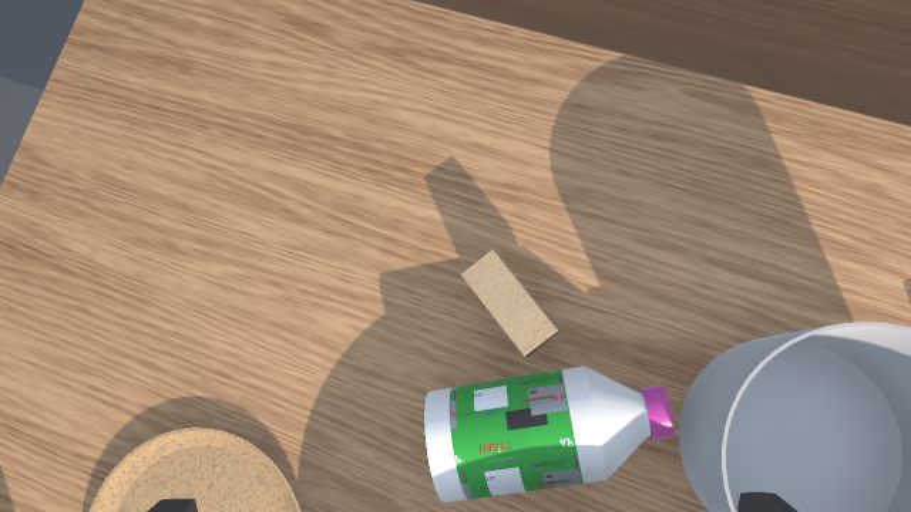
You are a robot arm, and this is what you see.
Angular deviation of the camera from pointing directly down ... 13°
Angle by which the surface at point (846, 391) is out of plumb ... 90°
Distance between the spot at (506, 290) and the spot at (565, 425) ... 87mm
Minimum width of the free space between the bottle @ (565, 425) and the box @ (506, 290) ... 11mm
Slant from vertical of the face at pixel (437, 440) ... 80°
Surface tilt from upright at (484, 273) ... 90°
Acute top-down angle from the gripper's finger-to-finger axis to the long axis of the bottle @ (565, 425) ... 9°
